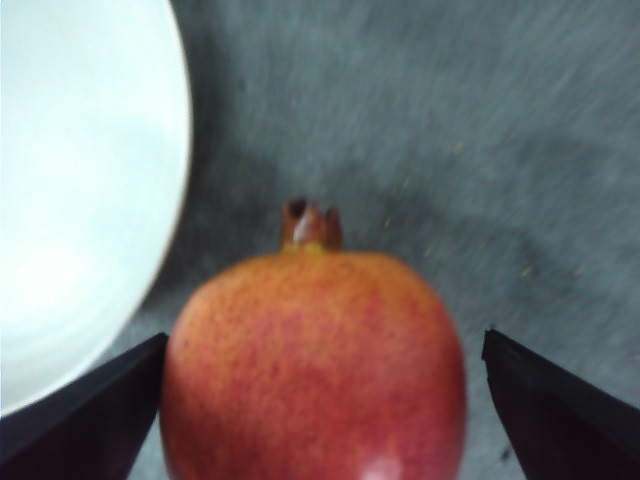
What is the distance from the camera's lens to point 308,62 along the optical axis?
146mm

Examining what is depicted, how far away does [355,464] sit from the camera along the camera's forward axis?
81 mm

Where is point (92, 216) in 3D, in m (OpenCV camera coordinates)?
(-0.081, -0.008, 0.156)

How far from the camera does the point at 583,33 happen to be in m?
0.136

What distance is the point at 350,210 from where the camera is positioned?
0.487 feet

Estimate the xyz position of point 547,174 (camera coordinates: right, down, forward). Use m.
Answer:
(0.068, -0.020, 0.141)

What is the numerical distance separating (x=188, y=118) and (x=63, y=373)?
0.294 ft

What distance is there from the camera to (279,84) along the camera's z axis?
148 mm

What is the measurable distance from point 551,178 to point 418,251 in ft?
0.152

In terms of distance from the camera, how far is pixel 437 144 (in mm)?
144

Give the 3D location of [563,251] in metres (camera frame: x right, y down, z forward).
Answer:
(0.073, 0.004, 0.142)

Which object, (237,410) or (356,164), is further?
(356,164)

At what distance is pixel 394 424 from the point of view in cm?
8.4

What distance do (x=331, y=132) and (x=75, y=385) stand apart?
0.099 m

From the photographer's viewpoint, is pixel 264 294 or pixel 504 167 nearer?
pixel 264 294

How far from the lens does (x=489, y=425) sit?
15.0 cm

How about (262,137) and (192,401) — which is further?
(262,137)

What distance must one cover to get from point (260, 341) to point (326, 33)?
0.104 metres

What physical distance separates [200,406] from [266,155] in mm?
88

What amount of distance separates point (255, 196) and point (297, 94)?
0.118 feet

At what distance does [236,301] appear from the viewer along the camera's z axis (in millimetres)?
93
